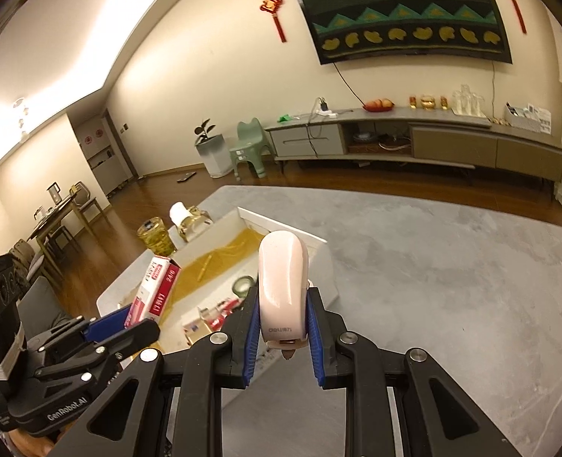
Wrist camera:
Operator: Give the depth of the point at <319, 106> relative to the camera. Answer in cm.
Robot: 161 centimetres
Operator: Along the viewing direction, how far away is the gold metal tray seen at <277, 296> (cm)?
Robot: not visible
Operator: Give me the range from the camera to the point at <322, 283>. Answer in cm.
Robot: 31 centimetres
